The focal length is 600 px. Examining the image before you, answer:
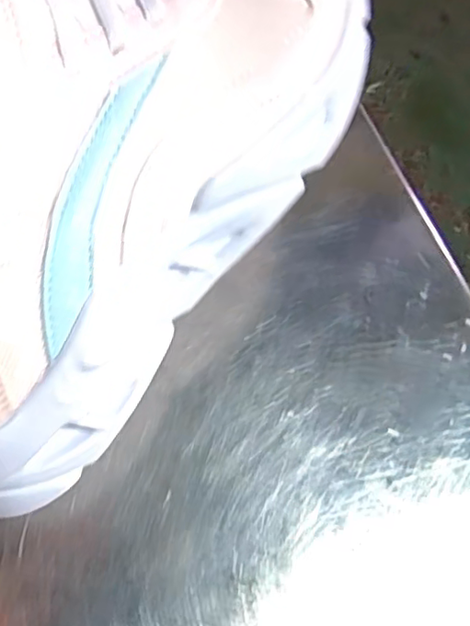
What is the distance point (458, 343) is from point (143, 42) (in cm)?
16.9

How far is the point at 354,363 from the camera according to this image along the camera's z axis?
0.26 m

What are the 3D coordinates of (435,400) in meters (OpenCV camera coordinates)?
(0.076, 0.036, 0.253)

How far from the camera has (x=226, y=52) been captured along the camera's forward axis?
0.617ft

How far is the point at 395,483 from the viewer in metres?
0.24

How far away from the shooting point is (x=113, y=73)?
0.556ft

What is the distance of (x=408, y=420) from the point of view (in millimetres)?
249

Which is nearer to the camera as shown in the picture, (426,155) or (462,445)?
(462,445)

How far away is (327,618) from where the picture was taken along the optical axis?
21.7cm

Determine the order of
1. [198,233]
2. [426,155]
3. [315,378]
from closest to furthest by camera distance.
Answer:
[198,233], [315,378], [426,155]

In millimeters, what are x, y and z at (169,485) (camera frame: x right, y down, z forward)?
(-26, 67, 226)

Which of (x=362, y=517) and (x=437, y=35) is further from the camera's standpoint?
(x=437, y=35)

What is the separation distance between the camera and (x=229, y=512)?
0.741 feet

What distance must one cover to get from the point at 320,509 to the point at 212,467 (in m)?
0.04

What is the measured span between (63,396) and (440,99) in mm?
268

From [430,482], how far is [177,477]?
96 mm

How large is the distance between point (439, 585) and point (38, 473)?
152mm

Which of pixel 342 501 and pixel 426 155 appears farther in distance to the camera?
pixel 426 155

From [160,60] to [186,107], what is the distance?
0.57 inches

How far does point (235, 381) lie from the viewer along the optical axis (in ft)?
0.80

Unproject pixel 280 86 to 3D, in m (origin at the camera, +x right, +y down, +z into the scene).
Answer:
(0.011, -0.066, 0.192)

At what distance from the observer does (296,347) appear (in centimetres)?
25.4

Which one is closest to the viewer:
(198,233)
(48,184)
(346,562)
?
(48,184)
